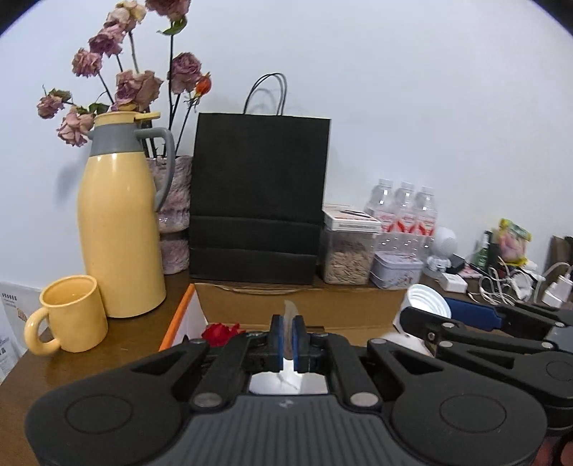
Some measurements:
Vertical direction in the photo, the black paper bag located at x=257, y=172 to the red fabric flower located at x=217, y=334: down.
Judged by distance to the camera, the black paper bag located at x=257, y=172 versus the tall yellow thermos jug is farther.
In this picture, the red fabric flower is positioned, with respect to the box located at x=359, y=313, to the left.
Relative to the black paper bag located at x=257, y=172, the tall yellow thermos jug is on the left in the image.
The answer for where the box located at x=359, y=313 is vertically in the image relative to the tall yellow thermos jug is down.
